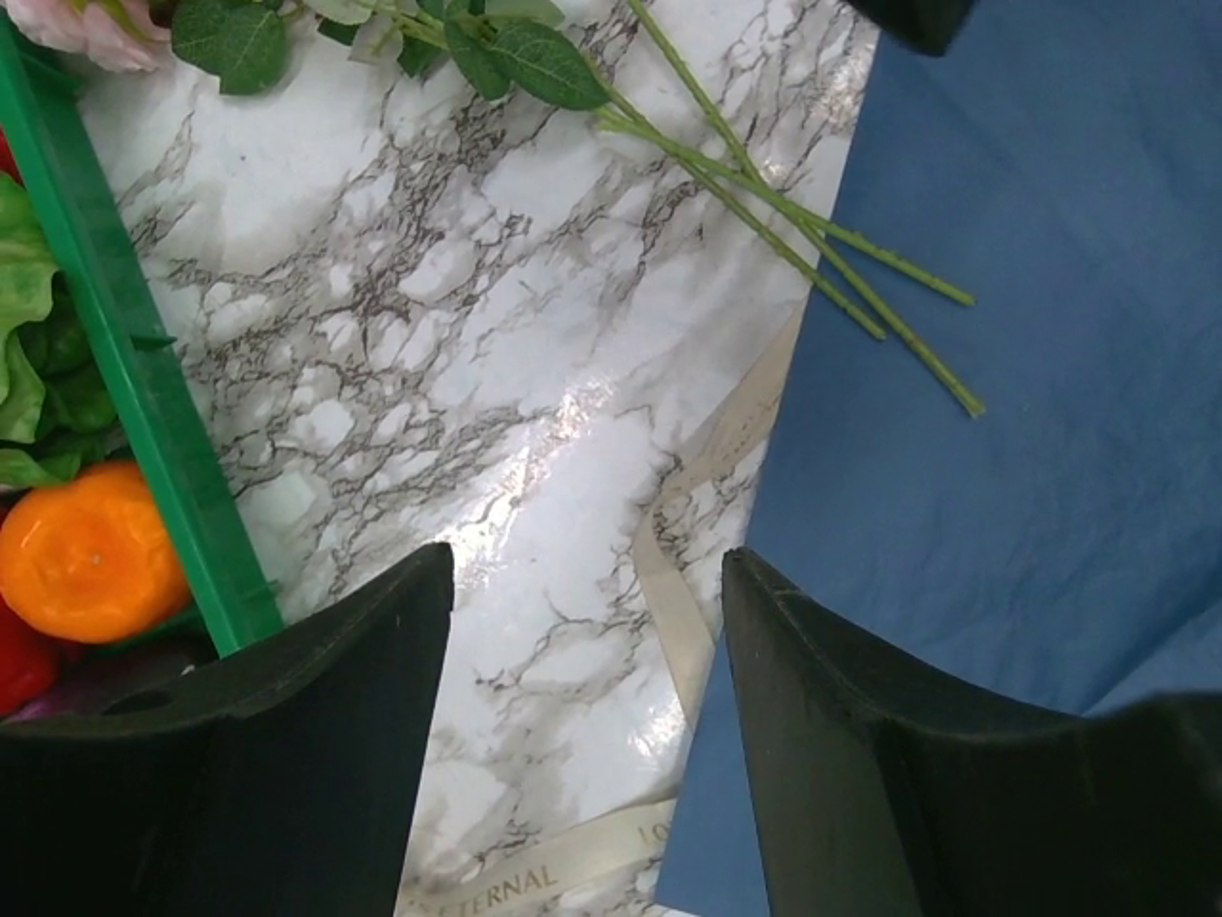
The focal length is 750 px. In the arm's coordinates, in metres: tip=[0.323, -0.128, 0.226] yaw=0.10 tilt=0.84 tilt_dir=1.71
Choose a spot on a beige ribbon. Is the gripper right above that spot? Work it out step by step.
Beige ribbon: pixel (621, 839)
Where the gripper would land: (625, 493)
Offset right in the picture ≈ -0.004 m
Offset up in the picture ≈ -0.174 m
Picture right, in the arm's axes = (cos(yaw), sin(yaw)) = (cos(0.10), sin(0.10)) = (0.995, 0.100)
Picture up, in the arm's axes = (-sin(yaw), cos(yaw)) = (-0.100, 0.995)
Move = offset right × picture right + offset up × picture up = -0.004 × (0.995, 0.100) + (-0.174) × (-0.100, 0.995) = (0.013, -0.174) m
Target = tip + move = (0.323, -0.128) + (0.013, -0.174) = (0.336, -0.302) m
Length of the move = √(0.013² + (-0.174)²) = 0.174 m
Lined up (within 0.02 m)? 0.174 ≥ 0.02, so no
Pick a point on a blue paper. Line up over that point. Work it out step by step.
Blue paper: pixel (1033, 545)
Where the gripper would land: (625, 493)
Offset right in the picture ≈ 0.192 m
Offset up in the picture ≈ -0.026 m
Picture right, in the arm's axes = (cos(yaw), sin(yaw)) = (cos(0.10), sin(0.10)) = (0.995, 0.100)
Picture up, in the arm's axes = (-sin(yaw), cos(yaw)) = (-0.100, 0.995)
Move = offset right × picture right + offset up × picture up = 0.192 × (0.995, 0.100) + (-0.026) × (-0.100, 0.995) = (0.194, -0.007) m
Target = tip + move = (0.323, -0.128) + (0.194, -0.007) = (0.517, -0.135) m
Length of the move = √(0.194² + (-0.007)²) = 0.194 m
Lined up before moving (within 0.02 m)? 0.194 ≥ 0.02, so no
